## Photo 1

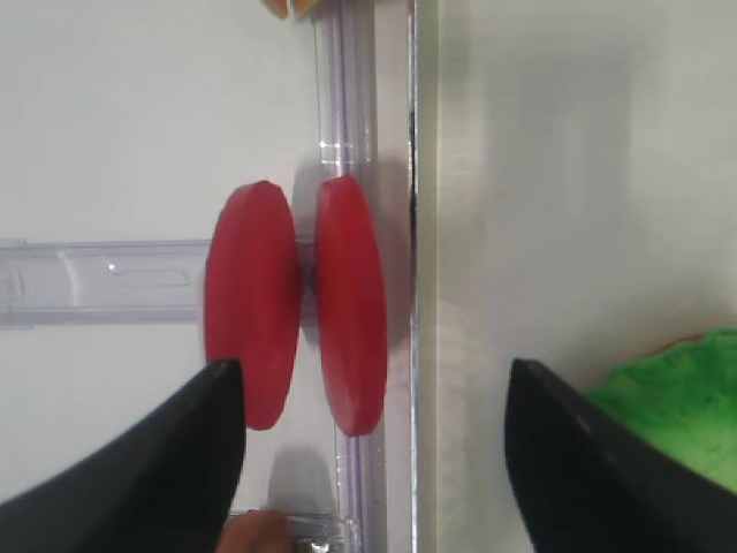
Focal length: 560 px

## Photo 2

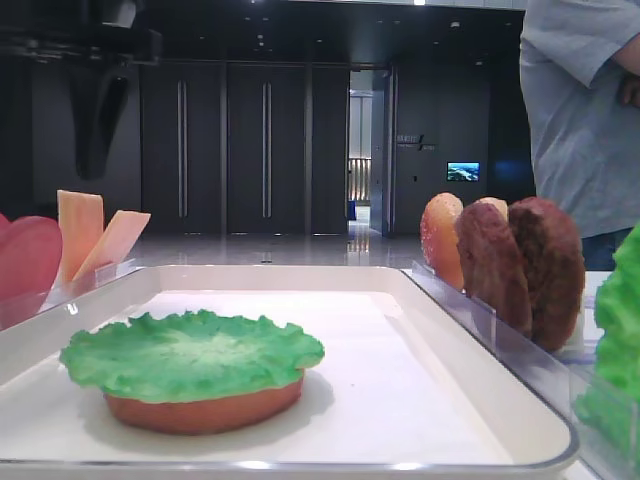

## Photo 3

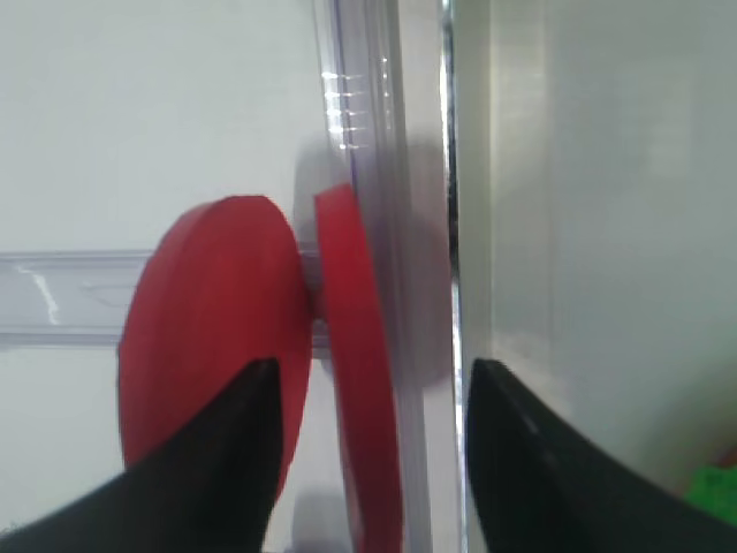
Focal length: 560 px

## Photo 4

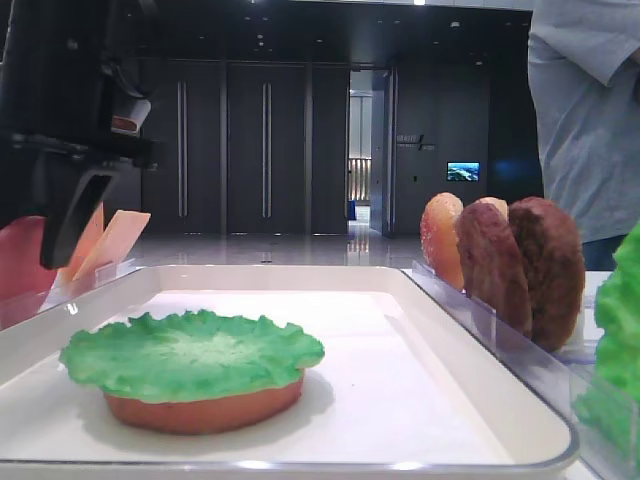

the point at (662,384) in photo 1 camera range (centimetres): 20.3
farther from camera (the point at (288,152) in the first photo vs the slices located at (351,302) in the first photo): point at (288,152) in the first photo
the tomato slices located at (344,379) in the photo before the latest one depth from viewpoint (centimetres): 9.8
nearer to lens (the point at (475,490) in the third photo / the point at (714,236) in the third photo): point at (475,490) in the third photo
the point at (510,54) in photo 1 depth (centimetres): 20.5
